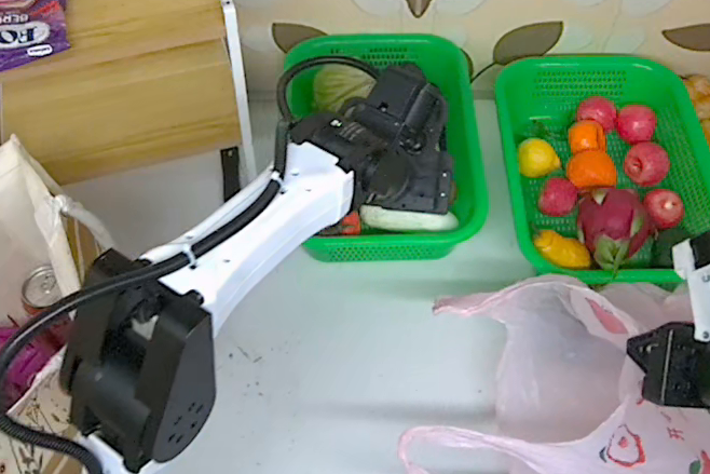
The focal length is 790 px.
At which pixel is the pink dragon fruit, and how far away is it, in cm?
(613, 222), 96.7 cm
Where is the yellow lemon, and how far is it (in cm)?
(536, 158), 109.1 cm
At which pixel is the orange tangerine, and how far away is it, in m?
(591, 167), 1.062 m
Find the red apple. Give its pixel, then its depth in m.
(647, 165), 1.068 m
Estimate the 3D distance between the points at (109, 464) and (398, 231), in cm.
54.0
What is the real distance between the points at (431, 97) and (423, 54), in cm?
46.0
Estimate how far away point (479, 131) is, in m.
1.064
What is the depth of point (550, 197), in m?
1.046
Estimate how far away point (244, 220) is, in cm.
56.9
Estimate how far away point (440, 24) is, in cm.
116.6
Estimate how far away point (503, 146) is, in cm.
104.7
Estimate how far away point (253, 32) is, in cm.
117.1
